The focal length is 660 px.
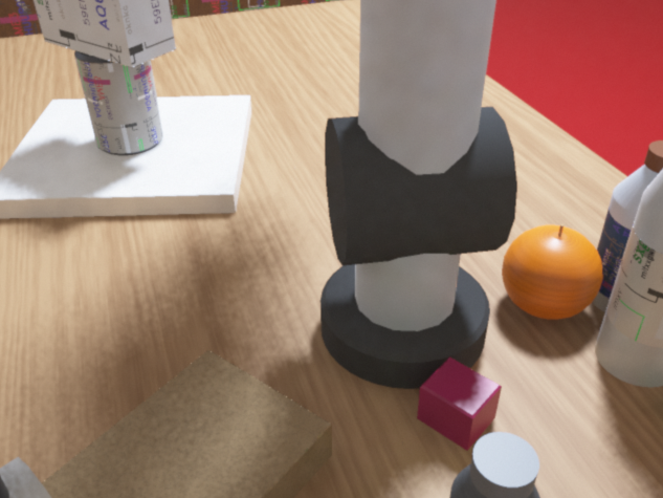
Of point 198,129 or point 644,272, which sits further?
point 198,129

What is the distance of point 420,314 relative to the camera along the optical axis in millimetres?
473

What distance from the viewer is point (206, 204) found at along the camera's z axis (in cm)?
66.7

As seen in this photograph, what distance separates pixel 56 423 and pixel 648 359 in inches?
16.45

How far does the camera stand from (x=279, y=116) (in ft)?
2.799

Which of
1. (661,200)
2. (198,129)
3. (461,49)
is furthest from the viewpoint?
(198,129)

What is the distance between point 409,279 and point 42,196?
1.322 ft

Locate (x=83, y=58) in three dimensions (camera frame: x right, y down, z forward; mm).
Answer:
(-248, -191, 664)

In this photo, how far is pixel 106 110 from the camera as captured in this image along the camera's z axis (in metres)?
0.690

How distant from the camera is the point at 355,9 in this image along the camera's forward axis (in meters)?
1.210

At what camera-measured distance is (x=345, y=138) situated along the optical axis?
408mm

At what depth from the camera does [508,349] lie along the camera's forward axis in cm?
51.5

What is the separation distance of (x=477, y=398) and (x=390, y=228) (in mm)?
126

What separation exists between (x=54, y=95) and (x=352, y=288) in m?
0.608

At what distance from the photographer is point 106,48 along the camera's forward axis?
0.644 meters

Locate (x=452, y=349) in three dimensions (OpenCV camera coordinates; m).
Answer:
(0.086, 0.071, 0.469)

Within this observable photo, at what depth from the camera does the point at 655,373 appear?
0.475 meters

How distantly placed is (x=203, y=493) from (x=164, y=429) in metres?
0.055

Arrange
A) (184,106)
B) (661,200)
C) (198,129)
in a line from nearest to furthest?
(661,200)
(198,129)
(184,106)

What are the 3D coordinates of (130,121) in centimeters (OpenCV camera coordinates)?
(-21.2, -13.5, 70.0)

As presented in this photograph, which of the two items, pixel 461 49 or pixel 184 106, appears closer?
pixel 461 49

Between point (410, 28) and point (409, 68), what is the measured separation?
2.2 centimetres
